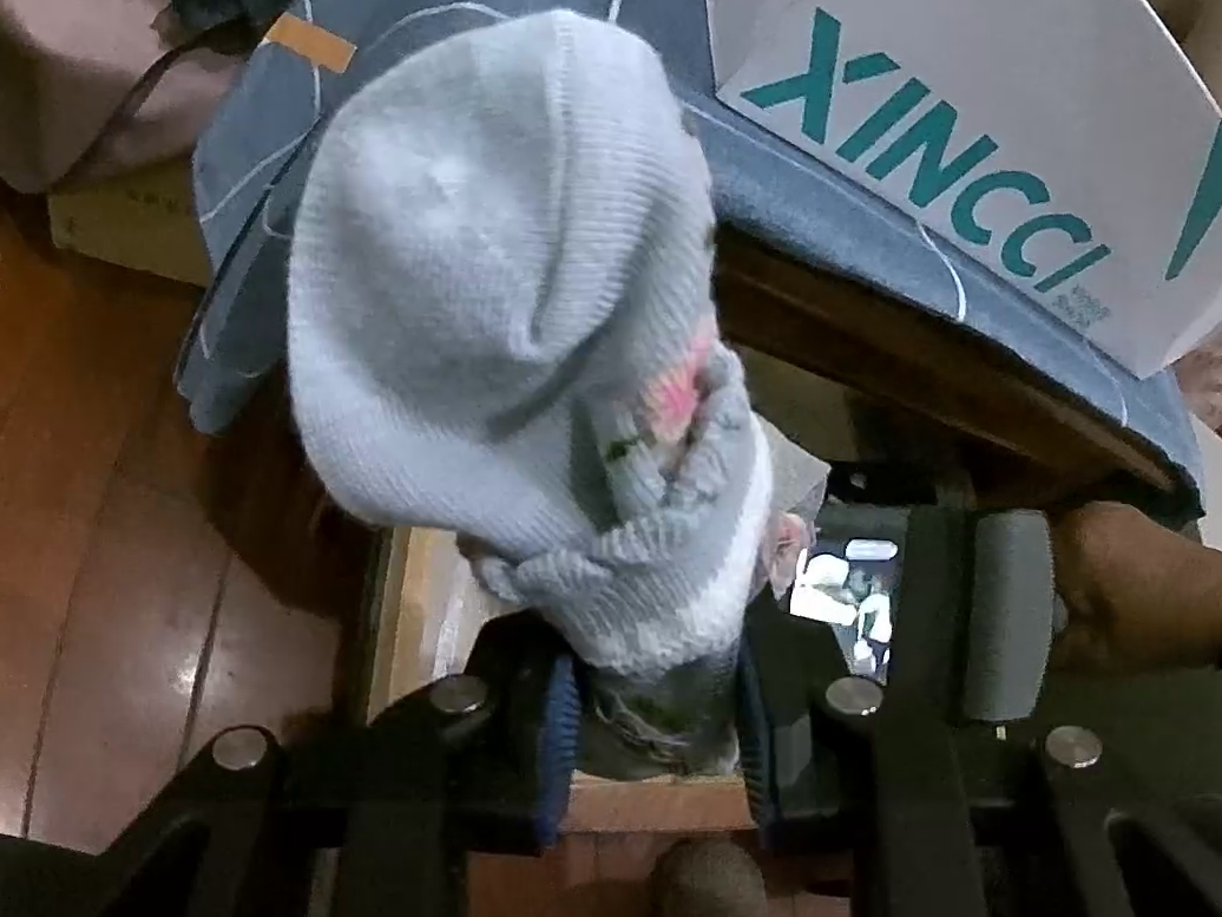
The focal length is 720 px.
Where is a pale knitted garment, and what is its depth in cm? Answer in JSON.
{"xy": [492, 302], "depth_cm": 7.2}
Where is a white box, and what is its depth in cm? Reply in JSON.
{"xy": [999, 43], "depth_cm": 17.8}
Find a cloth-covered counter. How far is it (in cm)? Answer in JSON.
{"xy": [900, 230], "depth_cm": 22.2}
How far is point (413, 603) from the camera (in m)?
0.24
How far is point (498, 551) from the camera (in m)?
0.08
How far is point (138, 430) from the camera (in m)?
0.47
